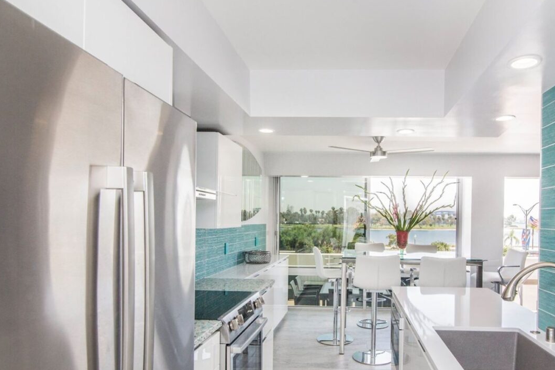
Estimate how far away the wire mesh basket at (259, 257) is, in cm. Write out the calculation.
Edges: (243, 256), (271, 256)
Actual size ≈ 33.5 cm
Size in pixels = 271 - 243 = 28 px
Focal length ≈ 420 px
Distance from the camera = focal length * actual size / size in pixels = 420 * 33.5 / 28 = 502.5 cm
